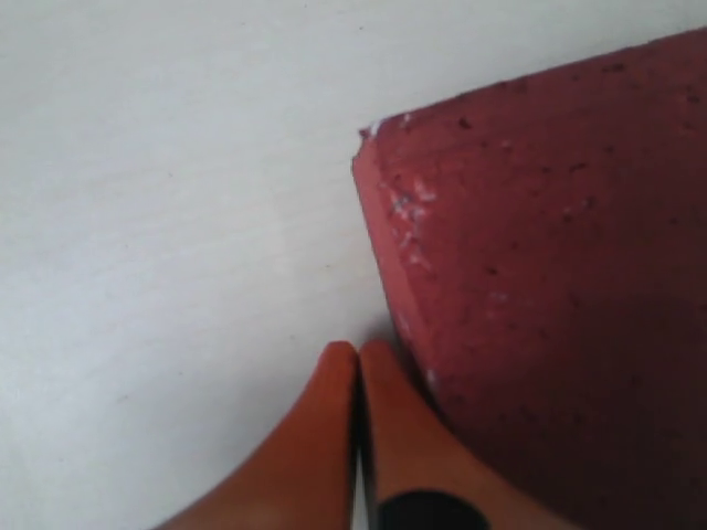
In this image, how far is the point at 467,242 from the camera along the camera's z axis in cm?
9.4

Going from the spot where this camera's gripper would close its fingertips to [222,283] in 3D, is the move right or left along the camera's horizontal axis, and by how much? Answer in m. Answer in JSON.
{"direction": "left", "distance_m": 0.033}

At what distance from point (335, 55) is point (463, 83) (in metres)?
0.033

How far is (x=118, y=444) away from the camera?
0.127 m

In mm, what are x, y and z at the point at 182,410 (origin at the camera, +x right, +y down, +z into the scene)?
(-40, 40, 128)

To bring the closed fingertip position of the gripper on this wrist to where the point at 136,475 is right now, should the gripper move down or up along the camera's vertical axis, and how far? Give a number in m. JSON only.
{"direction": "down", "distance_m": 0.022}

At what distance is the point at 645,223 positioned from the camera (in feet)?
0.306

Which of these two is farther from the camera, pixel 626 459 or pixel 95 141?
pixel 95 141

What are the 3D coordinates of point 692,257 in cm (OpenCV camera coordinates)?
(5.8, 0.3, 9.3)

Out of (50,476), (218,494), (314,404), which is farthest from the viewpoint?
(50,476)

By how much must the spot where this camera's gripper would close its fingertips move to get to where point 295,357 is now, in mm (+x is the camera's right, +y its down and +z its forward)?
(-15, -4, 11)

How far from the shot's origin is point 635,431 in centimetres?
9.3

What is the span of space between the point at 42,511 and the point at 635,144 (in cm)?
14.6

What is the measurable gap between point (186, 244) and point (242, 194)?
0.059 feet

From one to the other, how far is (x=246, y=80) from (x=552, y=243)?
83 millimetres

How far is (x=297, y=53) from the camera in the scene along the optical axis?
135 millimetres

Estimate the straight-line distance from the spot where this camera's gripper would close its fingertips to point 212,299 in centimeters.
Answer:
4.0

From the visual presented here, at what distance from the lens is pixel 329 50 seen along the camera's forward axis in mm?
135

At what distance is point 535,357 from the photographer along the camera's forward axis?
9.3 centimetres

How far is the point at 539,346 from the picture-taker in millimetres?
93

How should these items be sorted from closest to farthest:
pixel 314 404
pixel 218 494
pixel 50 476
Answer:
pixel 218 494, pixel 314 404, pixel 50 476

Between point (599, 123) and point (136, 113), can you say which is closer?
point (599, 123)

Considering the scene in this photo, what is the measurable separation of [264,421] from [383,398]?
50 millimetres

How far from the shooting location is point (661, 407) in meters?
0.093

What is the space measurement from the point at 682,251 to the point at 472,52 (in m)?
0.071

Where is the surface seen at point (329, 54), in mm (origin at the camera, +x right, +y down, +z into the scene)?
(-5, -46, 135)

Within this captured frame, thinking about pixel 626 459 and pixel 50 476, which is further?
pixel 50 476
